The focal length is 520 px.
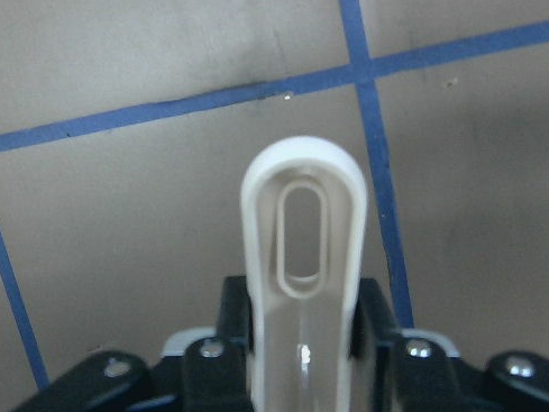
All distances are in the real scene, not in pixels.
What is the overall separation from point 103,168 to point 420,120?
177 millimetres

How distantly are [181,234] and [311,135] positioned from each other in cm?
9.5

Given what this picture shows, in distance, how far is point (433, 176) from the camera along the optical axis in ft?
0.88

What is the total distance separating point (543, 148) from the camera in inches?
10.19

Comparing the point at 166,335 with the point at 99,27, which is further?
the point at 166,335

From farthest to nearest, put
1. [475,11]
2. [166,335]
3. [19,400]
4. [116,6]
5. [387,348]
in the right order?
1. [19,400]
2. [166,335]
3. [116,6]
4. [475,11]
5. [387,348]

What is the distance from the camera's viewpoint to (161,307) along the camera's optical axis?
31.2 cm

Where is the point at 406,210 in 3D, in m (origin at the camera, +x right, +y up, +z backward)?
(0.070, -0.002, -0.275)

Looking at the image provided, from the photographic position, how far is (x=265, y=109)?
0.27 meters

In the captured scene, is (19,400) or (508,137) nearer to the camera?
(508,137)

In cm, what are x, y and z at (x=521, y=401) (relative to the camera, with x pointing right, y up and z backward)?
(4.7, -3.7, -10.2)

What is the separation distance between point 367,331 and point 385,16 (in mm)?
179

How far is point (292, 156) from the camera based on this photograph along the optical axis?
4.97 inches

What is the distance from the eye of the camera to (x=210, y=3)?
266 millimetres

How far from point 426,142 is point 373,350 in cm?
16.8

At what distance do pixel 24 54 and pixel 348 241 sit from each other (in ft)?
0.80

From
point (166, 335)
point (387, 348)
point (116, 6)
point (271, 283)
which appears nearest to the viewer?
point (387, 348)

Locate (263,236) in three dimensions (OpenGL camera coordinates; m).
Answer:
(-0.003, -0.008, -0.140)

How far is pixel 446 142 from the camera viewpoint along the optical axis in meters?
0.26

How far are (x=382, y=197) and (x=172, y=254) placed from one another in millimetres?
124

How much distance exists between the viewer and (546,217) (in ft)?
0.88

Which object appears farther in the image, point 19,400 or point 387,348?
point 19,400

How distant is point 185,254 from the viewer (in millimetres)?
302
